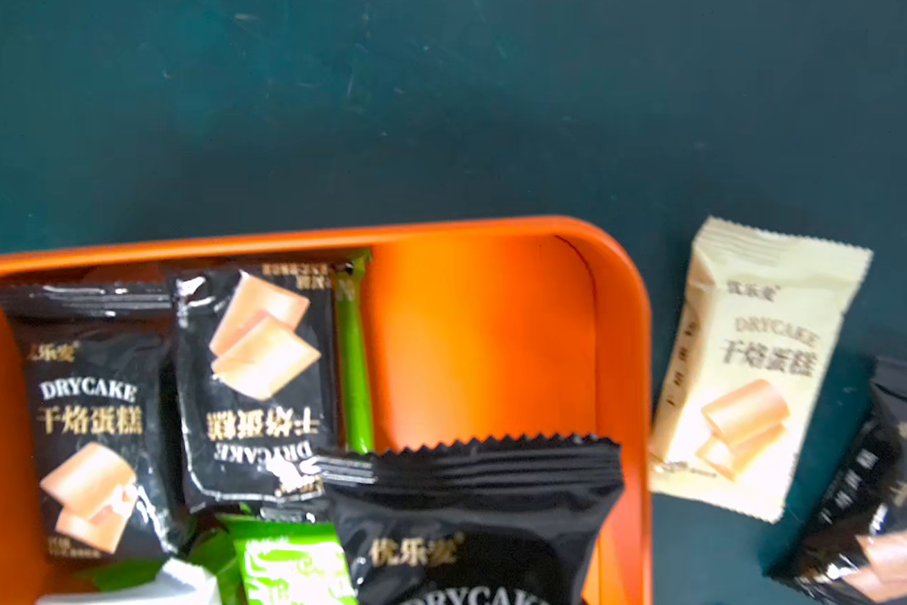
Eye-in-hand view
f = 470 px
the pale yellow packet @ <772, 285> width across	4.8 centimeters
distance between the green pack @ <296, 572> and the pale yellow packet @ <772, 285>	18.1 centimeters
